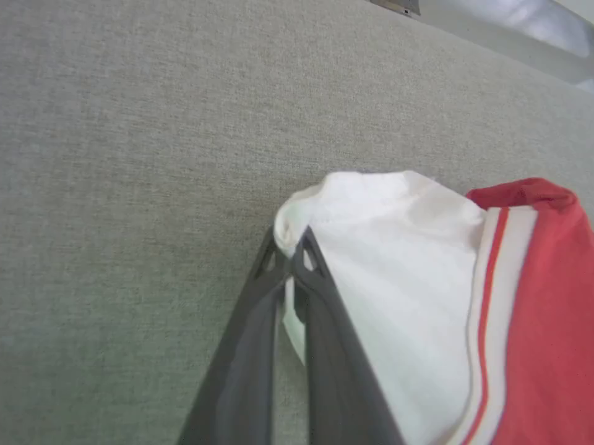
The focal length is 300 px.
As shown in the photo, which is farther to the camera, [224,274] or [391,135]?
[391,135]

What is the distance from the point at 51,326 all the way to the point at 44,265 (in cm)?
2.1

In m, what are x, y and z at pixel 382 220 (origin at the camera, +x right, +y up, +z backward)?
(0.044, 0.001, -0.159)

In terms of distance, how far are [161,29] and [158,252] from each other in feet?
0.326

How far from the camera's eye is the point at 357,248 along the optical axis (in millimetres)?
146

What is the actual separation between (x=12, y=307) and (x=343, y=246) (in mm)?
127

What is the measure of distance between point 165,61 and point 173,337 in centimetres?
11.5

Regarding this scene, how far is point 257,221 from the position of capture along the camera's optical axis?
0.129 metres

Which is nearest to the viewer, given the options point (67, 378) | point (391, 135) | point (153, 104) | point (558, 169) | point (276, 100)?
point (67, 378)

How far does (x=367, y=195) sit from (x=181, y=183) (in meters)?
0.089

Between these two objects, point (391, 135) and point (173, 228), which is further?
point (391, 135)

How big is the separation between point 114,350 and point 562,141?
0.326m

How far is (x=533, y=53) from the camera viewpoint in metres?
0.891

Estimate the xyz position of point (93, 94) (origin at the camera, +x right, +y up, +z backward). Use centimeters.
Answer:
(-8.0, 5.1, -11.1)

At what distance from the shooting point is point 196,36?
0.436ft

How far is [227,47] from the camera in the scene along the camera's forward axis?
0.138m

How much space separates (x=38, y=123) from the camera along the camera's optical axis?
0.102 metres

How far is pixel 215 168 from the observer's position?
125 millimetres

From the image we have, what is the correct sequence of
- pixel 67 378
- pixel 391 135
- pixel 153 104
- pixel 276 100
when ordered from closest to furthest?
pixel 67 378, pixel 153 104, pixel 276 100, pixel 391 135

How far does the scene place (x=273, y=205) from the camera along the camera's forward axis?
0.435 ft

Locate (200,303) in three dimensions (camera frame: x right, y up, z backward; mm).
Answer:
(-38, -31, -116)

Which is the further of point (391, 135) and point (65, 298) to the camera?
point (391, 135)

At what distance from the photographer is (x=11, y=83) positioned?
10.1 centimetres
